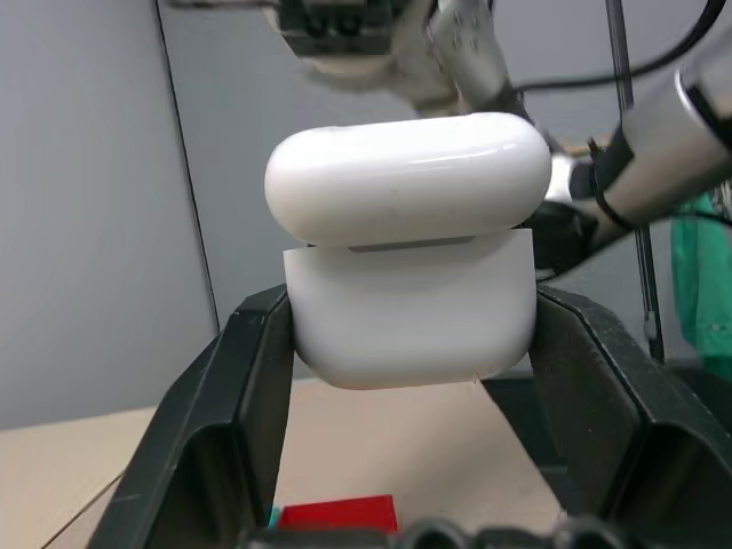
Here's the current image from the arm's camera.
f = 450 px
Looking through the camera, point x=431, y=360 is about 88 millimeters away.
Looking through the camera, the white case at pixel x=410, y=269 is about 87 millimeters away.
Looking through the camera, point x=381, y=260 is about 87 millimeters away.
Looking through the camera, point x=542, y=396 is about 86 millimeters away.
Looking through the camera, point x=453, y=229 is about 80 millimeters away.
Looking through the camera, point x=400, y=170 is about 74 millimeters away.
